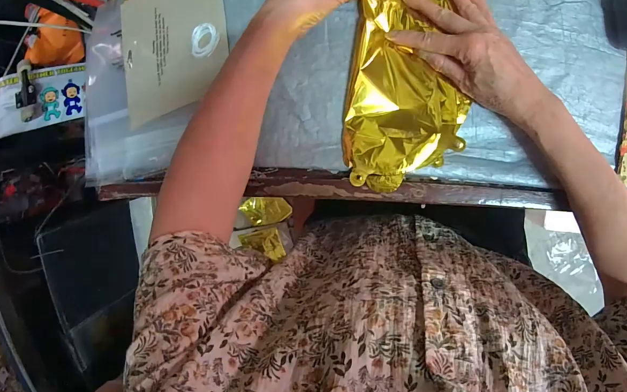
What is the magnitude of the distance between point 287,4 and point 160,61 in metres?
0.214

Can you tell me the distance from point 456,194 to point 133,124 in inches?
16.26

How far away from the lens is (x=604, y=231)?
21.0 cm

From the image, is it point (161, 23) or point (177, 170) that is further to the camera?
point (161, 23)

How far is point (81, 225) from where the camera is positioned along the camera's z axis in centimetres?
118.0

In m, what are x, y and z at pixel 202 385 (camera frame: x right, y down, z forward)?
(-0.076, 0.118, 0.179)

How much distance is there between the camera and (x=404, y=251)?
0.332m

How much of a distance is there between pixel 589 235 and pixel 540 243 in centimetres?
90.8

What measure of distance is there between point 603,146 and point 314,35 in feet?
1.150

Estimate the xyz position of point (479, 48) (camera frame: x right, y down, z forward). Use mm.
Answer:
(139, -134, 243)

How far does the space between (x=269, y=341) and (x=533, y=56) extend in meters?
0.382

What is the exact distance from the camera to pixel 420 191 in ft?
1.043

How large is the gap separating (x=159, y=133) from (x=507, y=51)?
0.407 meters

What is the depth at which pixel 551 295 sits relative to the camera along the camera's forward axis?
0.259 metres

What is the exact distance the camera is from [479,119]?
0.996 ft

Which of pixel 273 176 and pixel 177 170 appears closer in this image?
pixel 177 170

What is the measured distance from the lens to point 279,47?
0.868 ft

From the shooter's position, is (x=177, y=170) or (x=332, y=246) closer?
(x=177, y=170)

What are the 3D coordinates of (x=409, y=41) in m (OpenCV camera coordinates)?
(0.090, -0.157, 0.295)

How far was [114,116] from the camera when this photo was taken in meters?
0.401

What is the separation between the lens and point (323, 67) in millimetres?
336
